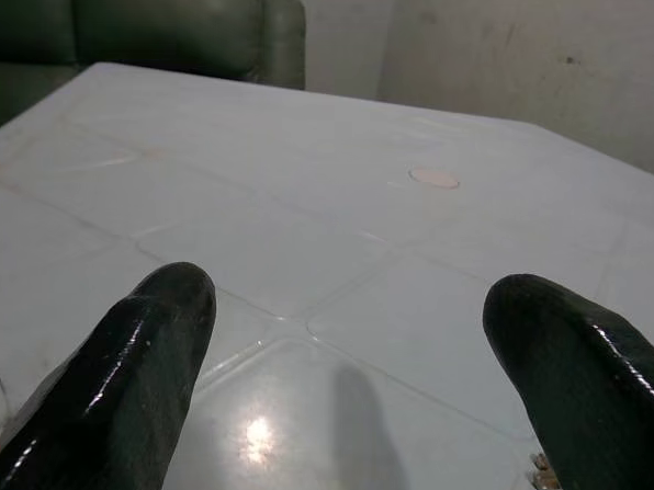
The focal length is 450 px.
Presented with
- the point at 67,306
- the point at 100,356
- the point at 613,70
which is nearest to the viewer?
the point at 100,356

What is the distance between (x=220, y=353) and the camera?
0.590 ft

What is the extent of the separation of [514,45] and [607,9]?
0.196 meters

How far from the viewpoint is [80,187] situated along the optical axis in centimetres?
29.2

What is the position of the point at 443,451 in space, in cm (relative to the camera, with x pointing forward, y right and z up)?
(15.6, 4.2, -7.4)

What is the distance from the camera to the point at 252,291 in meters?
0.221

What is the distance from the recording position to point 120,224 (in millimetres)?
259

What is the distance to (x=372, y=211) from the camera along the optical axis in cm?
33.7

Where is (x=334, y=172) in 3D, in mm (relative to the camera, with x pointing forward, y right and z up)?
(403, 7, 66)

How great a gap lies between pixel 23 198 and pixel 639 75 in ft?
3.231

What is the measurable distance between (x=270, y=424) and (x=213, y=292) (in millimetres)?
76

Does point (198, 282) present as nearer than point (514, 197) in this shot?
Yes

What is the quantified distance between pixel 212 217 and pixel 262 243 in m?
0.044

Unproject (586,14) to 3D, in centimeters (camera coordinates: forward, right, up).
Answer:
(87.4, 51.4, 45.7)

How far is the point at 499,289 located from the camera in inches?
3.83

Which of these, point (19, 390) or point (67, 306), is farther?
point (67, 306)

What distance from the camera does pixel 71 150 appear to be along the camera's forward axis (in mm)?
348

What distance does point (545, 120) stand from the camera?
36.87 inches

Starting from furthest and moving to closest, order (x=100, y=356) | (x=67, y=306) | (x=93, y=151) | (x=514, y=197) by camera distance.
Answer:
1. (x=514, y=197)
2. (x=93, y=151)
3. (x=67, y=306)
4. (x=100, y=356)

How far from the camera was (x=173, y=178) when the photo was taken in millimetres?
332

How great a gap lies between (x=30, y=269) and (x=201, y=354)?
16.6cm

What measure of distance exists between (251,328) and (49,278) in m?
0.100

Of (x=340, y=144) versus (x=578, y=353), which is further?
(x=340, y=144)
